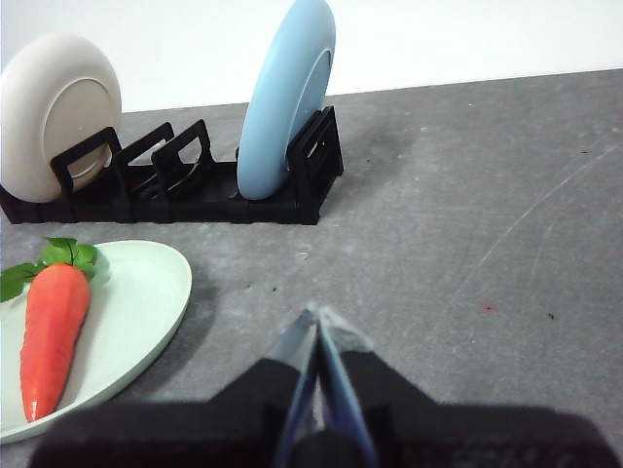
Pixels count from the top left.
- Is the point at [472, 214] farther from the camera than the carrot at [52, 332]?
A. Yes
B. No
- A.
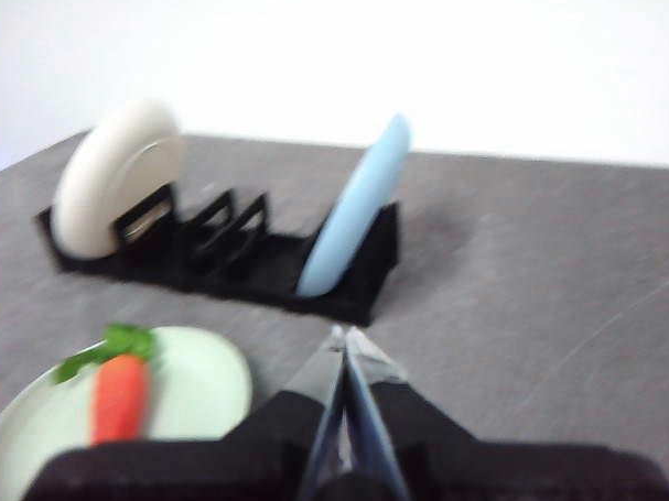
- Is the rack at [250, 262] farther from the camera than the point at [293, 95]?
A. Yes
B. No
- B.
